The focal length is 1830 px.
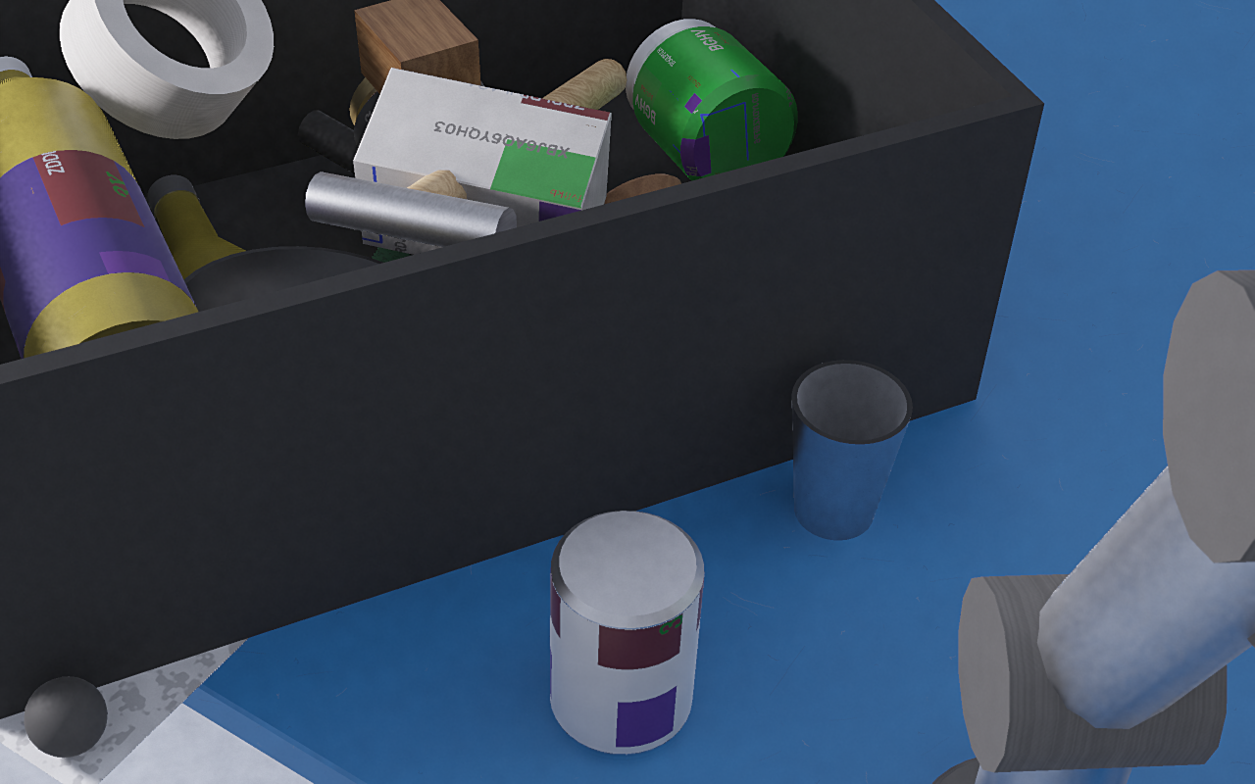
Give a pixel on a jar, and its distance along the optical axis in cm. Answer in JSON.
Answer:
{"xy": [709, 100], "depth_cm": 110.4}

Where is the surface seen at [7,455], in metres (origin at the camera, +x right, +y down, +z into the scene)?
(-0.278, 0.028, 0.820)

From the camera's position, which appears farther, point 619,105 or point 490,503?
point 619,105

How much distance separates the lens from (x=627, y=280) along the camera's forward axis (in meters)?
0.92

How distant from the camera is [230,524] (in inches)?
35.87

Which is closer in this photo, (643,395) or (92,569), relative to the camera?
(92,569)

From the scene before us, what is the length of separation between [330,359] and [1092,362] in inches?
20.46

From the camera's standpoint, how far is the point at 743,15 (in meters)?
1.24

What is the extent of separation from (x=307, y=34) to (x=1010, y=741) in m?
0.71

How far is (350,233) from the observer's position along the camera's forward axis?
121.4 centimetres

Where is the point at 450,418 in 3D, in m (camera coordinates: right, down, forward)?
(-0.090, 0.014, 0.930)

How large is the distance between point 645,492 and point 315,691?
218mm

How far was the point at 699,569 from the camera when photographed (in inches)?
34.50

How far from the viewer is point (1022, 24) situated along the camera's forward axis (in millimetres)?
1431

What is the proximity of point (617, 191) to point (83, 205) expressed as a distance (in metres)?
0.31

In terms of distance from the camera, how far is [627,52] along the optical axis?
52.52 inches

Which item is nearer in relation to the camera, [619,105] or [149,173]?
[149,173]

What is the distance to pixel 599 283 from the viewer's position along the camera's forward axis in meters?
0.91
